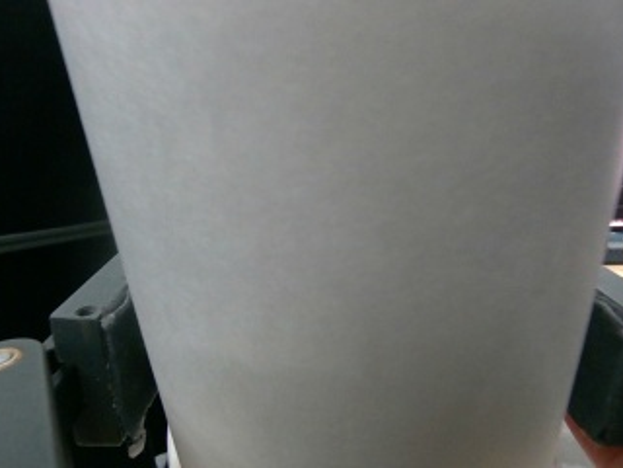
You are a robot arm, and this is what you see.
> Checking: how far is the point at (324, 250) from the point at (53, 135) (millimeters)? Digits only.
1281
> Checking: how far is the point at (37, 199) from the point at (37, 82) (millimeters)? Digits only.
302
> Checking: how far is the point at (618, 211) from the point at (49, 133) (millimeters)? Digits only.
1857
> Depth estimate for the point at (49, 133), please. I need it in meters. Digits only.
1.091
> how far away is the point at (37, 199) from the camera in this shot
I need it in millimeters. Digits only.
1047
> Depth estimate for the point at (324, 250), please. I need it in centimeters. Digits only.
4.5
